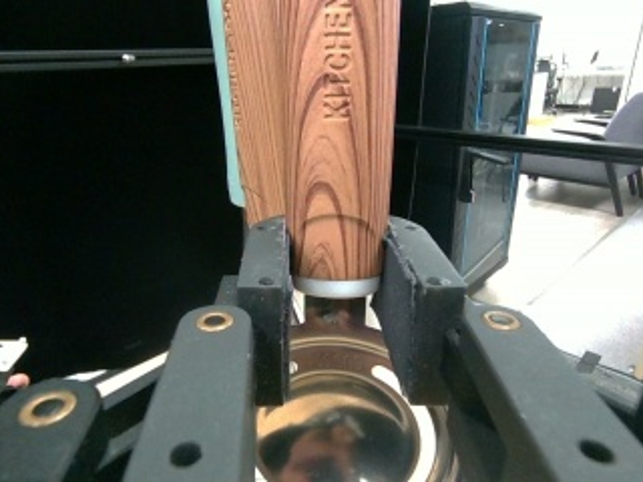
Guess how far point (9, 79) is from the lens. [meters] 0.914
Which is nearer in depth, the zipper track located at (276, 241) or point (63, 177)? No zipper track in view
